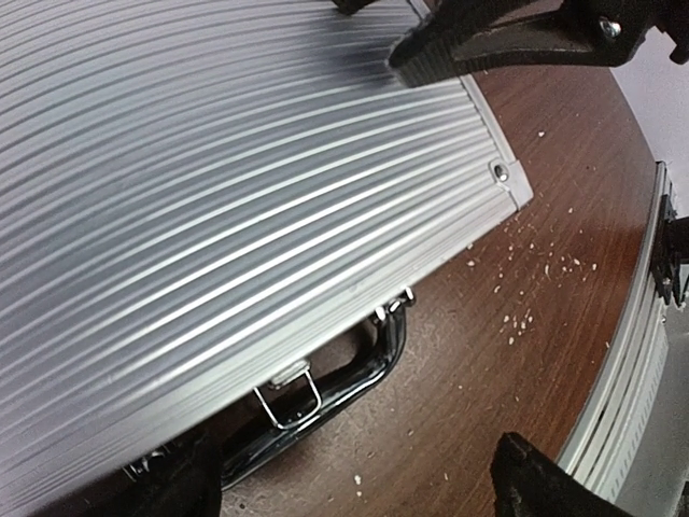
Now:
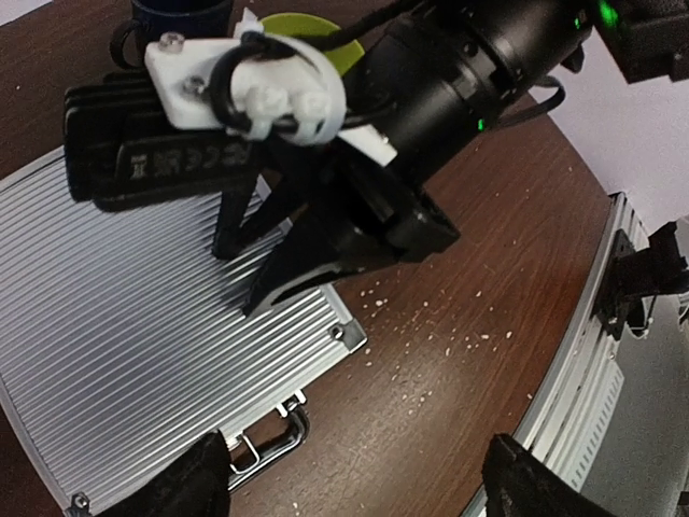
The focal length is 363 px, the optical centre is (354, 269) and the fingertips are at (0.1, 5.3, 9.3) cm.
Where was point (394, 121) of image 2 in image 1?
out of view
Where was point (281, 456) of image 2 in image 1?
[351, 399]
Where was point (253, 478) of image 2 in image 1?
[304, 436]
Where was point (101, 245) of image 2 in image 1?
out of view
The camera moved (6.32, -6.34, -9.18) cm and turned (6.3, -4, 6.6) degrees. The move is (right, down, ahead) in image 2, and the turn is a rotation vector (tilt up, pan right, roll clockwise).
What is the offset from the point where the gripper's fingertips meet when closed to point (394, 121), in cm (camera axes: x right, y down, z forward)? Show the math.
Match in image 1: out of view, so can't triangulate
Depth by eye: about 11.8 cm
Right of the camera: about 1.4 cm
Down from the camera: about -5.1 cm
Offset = (right, down, depth) - fingertips = (1.4, -5.1, 11.8) - (0.1, 5.3, 9.3) = (1.3, -10.4, 2.5) cm
Between the fingers? no
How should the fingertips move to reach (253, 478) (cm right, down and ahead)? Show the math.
Match in image 1: (304, 436)
Lens distortion: too large to triangulate
Depth by eye: about 20.9 cm
Right of the camera: about -6.7 cm
Down from the camera: about 14.0 cm
Offset = (right, down, depth) - fingertips = (-6.7, 14.0, 20.9) - (0.1, 5.3, 9.3) = (-6.8, 8.7, 11.6) cm
Between the fingers? no
